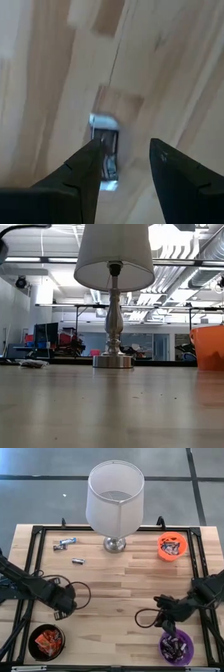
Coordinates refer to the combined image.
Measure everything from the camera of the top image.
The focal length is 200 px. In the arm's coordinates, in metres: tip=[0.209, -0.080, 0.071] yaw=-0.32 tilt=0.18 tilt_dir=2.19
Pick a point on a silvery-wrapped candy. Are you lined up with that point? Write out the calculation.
Silvery-wrapped candy: pixel (106, 134)
Spot straight below the gripper: (133, 112)
Gap right in the image ≈ -0.026 m
Gap up in the image ≈ -0.022 m
Image right, in the arm's axes = (cos(yaw), sin(yaw)) = (cos(-0.32), sin(-0.32)) = (0.949, -0.315)
Image up, in the arm's axes = (-sin(yaw), cos(yaw)) = (0.315, 0.949)
Move = gap right × image right + gap up × image up = -0.026 × (0.949, -0.315) + (-0.022) × (0.315, 0.949) = (-0.032, -0.013) m
Target = tip + move = (0.209, -0.080) + (-0.032, -0.013) = (0.177, -0.093) m
Length of the move = √((-0.032)² + (-0.013)²) = 0.035 m
Lined up (within 0.02 m)? 0.035 ≥ 0.02, so no
